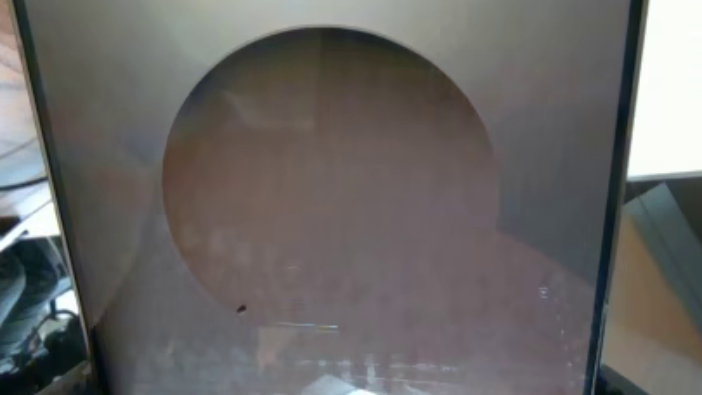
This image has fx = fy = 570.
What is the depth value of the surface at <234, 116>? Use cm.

Around 8.1 centimeters.

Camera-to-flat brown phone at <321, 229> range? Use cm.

Around 8.5 centimeters.

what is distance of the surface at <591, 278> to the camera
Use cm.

Around 8.5 centimeters.

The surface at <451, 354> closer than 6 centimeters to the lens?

No.

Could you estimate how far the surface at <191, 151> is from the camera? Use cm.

Around 8.3 centimeters.

